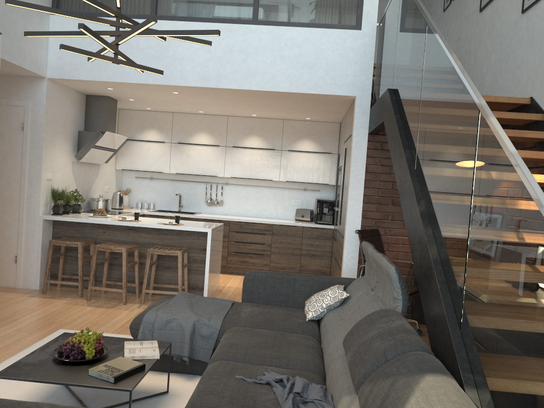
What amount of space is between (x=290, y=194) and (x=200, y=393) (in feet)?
18.2

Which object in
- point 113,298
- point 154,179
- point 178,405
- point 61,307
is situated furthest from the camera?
point 154,179

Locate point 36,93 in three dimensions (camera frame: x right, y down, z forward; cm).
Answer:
(-265, -124, 530)

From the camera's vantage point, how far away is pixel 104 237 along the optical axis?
5.53 metres

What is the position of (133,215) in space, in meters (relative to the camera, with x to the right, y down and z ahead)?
(-1.95, 0.16, 6.65)

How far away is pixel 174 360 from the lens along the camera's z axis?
3287mm

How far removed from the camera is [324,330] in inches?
127

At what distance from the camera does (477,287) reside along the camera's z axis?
6.00 ft

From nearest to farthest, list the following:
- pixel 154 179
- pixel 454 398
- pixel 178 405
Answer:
pixel 454 398 < pixel 178 405 < pixel 154 179

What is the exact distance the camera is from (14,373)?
2.36 meters

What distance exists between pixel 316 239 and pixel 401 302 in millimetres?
4425

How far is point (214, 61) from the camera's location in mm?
5155

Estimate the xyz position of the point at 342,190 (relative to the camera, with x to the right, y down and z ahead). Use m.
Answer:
(0.87, -0.16, 5.84)

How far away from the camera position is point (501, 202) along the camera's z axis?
1.66m

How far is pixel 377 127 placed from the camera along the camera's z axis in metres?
4.56

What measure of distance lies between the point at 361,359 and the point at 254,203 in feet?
18.4

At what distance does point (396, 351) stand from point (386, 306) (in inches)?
34.7

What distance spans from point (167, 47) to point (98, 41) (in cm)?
296

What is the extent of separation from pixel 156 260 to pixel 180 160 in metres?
2.35

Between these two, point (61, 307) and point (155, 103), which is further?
point (155, 103)

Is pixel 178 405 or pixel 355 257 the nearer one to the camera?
pixel 178 405

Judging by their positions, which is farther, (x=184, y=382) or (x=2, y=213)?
(x=2, y=213)

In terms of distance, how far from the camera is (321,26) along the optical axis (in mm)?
5091
